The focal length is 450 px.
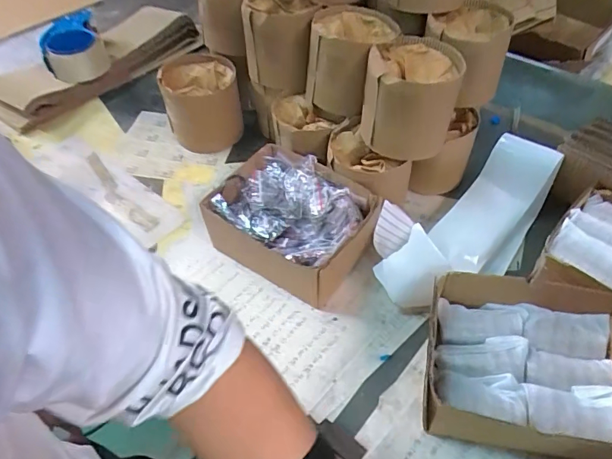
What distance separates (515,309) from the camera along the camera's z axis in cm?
49.6

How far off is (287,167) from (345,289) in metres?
0.18

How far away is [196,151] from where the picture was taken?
2.630 ft

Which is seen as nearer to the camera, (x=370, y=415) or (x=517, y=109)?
(x=370, y=415)

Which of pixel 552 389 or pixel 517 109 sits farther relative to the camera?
pixel 517 109

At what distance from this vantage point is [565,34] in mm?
1130

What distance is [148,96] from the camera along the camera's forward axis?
89.0 centimetres

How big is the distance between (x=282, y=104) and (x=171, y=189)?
0.22m

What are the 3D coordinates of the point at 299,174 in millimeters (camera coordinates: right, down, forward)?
(-8, -74, 606)

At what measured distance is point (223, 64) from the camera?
754 mm

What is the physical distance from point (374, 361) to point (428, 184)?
28.4cm

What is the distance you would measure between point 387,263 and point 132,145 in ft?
1.62

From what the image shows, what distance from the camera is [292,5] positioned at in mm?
720

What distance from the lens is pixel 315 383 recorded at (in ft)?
1.69

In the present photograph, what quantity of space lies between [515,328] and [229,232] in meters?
0.36

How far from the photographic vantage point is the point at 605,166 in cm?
54.9

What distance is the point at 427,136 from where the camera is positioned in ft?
1.79

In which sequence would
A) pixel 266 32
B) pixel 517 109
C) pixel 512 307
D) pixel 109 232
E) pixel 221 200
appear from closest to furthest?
1. pixel 109 232
2. pixel 512 307
3. pixel 221 200
4. pixel 266 32
5. pixel 517 109

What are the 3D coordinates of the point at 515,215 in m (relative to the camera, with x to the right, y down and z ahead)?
(0.295, -0.020, 0.606)

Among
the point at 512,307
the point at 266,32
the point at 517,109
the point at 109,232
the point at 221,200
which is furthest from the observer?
the point at 517,109

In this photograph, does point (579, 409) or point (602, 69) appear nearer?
point (579, 409)

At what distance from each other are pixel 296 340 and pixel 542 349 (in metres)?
0.28

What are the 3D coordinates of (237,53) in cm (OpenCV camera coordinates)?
(-11.1, -28.7, 74.3)
